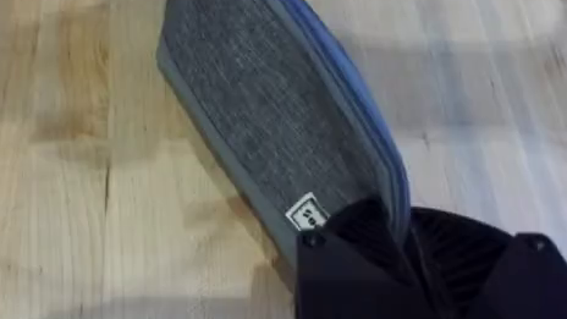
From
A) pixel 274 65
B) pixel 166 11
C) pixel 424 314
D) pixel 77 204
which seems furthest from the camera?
pixel 77 204

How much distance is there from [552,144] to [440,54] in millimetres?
105

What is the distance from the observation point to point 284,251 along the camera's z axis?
0.812 feet

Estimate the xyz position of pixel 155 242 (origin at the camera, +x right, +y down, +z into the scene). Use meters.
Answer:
(-0.075, 0.049, 0.259)

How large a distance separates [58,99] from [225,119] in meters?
0.130

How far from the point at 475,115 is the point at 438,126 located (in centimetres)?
3.2

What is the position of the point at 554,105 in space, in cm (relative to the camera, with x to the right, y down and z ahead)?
(20.4, -4.0, 33.6)

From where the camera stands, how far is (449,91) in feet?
1.081

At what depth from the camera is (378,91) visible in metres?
0.322

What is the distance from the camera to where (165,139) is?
0.286 m

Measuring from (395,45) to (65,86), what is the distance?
233mm

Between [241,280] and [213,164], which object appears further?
[213,164]

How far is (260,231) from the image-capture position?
268 millimetres

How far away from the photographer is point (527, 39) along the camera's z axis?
14.14 inches

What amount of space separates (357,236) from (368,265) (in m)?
0.019

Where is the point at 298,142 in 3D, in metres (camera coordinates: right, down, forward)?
(0.007, -0.008, 0.207)

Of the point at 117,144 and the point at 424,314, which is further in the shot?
the point at 117,144

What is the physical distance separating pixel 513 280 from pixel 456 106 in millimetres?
207

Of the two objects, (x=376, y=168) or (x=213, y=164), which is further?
(x=213, y=164)

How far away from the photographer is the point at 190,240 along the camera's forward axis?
262mm

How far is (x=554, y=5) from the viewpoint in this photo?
0.378 metres

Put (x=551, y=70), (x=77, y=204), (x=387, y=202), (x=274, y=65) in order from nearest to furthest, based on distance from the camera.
(x=387, y=202)
(x=274, y=65)
(x=77, y=204)
(x=551, y=70)

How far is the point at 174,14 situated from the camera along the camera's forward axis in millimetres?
237
